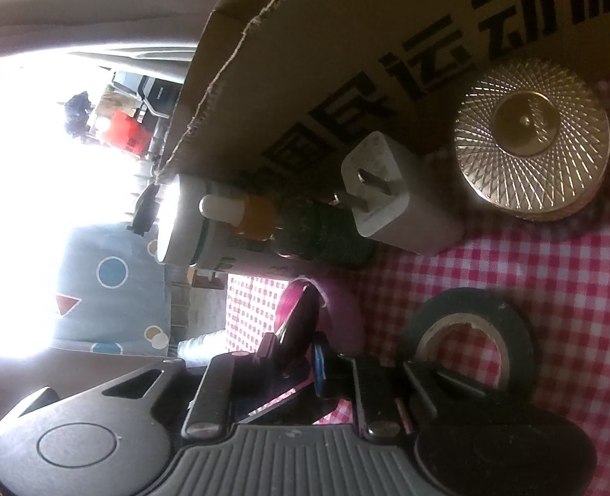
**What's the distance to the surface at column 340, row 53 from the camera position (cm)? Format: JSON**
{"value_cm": 8.9}

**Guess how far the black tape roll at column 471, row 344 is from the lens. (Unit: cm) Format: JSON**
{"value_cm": 11.5}

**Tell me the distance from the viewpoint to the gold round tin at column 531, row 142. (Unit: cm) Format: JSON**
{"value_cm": 6.9}

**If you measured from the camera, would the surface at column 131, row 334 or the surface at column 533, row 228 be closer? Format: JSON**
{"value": "surface at column 533, row 228"}

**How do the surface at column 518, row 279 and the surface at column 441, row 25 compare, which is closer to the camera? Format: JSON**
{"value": "surface at column 441, row 25"}

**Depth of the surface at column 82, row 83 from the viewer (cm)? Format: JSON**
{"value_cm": 166.7}

